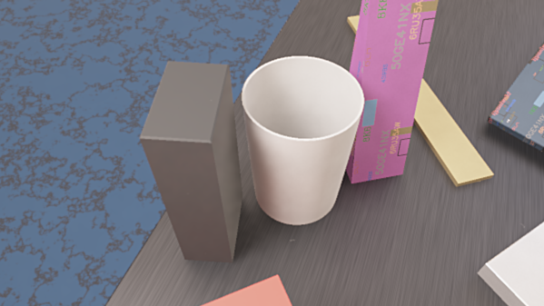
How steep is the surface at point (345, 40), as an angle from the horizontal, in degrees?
0 degrees
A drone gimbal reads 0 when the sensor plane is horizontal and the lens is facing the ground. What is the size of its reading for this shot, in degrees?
40 degrees
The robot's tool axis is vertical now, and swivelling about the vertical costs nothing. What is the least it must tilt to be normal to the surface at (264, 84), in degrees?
88 degrees
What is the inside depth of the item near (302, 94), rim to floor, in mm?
92 millimetres
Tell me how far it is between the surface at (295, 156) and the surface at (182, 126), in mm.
69 millimetres
